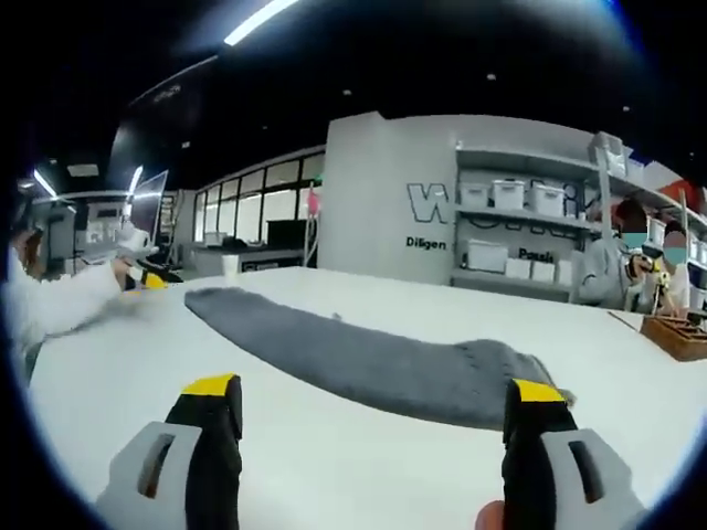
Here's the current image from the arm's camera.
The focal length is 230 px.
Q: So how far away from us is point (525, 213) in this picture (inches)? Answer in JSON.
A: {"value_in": 60.4}
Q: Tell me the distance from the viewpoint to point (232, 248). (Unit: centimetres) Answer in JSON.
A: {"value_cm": 235.8}
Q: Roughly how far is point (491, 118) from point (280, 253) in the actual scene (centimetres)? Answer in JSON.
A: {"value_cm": 306.8}
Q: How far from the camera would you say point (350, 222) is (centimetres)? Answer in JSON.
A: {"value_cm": 286.0}
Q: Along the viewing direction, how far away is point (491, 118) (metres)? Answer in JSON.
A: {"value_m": 2.028}
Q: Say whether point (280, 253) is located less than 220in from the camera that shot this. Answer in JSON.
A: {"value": true}
